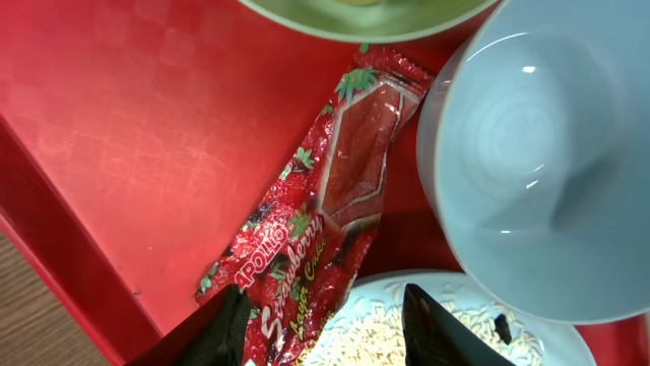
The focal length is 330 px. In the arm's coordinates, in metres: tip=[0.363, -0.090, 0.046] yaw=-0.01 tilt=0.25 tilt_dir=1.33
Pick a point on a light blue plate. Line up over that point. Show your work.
Light blue plate: pixel (378, 289)
Where the gripper would land: (318, 246)
Gap right in the picture ≈ 0.028 m
Gap up in the picture ≈ -0.026 m
Picture right, in the arm's axes = (cos(yaw), sin(yaw)) = (cos(-0.01), sin(-0.01)) = (1.000, -0.010)
Picture up, in the arm's axes = (-sin(yaw), cos(yaw)) = (0.010, 1.000)
Move = gap right × picture right + gap up × picture up = 0.028 × (1.000, -0.010) + (-0.026) × (0.010, 1.000) = (0.028, -0.026) m
New position = tip + move = (0.363, -0.090) + (0.028, -0.026) = (0.391, -0.116) m
Length of the move = √(0.028² + (-0.026)²) = 0.038 m
Already lined up (within 0.02 m)? 0.038 ≥ 0.02, so no
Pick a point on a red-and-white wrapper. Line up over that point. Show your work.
Red-and-white wrapper: pixel (291, 258)
Where the gripper would land: (318, 246)
Gap right in the picture ≈ -0.011 m
Gap up in the picture ≈ -0.008 m
Picture right, in the arm's axes = (cos(yaw), sin(yaw)) = (cos(-0.01), sin(-0.01)) = (1.000, -0.010)
Picture up, in the arm's axes = (-sin(yaw), cos(yaw)) = (0.010, 1.000)
Move = gap right × picture right + gap up × picture up = -0.011 × (1.000, -0.010) + (-0.008) × (0.010, 1.000) = (-0.011, -0.008) m
New position = tip + move = (0.363, -0.090) + (-0.011, -0.008) = (0.352, -0.098) m
Length of the move = √((-0.011)² + (-0.008)²) = 0.014 m
Already lined up (within 0.02 m)? 0.014 < 0.02, so yes
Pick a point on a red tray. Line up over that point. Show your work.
Red tray: pixel (166, 92)
Where the gripper would land: (318, 246)
Gap right in the picture ≈ -0.061 m
Gap up in the picture ≈ 0.060 m
Picture right, in the arm's axes = (cos(yaw), sin(yaw)) = (cos(-0.01), sin(-0.01)) = (1.000, -0.010)
Picture up, in the arm's axes = (-sin(yaw), cos(yaw)) = (0.010, 1.000)
Move = gap right × picture right + gap up × picture up = -0.061 × (1.000, -0.010) + 0.060 × (0.010, 1.000) = (-0.060, 0.061) m
New position = tip + move = (0.363, -0.090) + (-0.060, 0.061) = (0.303, -0.029) m
Length of the move = √((-0.060)² + 0.061²) = 0.086 m
Already lined up (within 0.02 m)? 0.086 ≥ 0.02, so no
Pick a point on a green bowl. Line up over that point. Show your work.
Green bowl: pixel (432, 14)
Where the gripper would land: (318, 246)
Gap right in the picture ≈ 0.033 m
Gap up in the picture ≈ 0.082 m
Picture right, in the arm's axes = (cos(yaw), sin(yaw)) = (cos(-0.01), sin(-0.01)) = (1.000, -0.010)
Picture up, in the arm's axes = (-sin(yaw), cos(yaw)) = (0.010, 1.000)
Move = gap right × picture right + gap up × picture up = 0.033 × (1.000, -0.010) + 0.082 × (0.010, 1.000) = (0.034, 0.082) m
New position = tip + move = (0.363, -0.090) + (0.034, 0.082) = (0.397, -0.008) m
Length of the move = √(0.034² + 0.082²) = 0.089 m
Already lined up (within 0.02 m)? 0.089 ≥ 0.02, so no
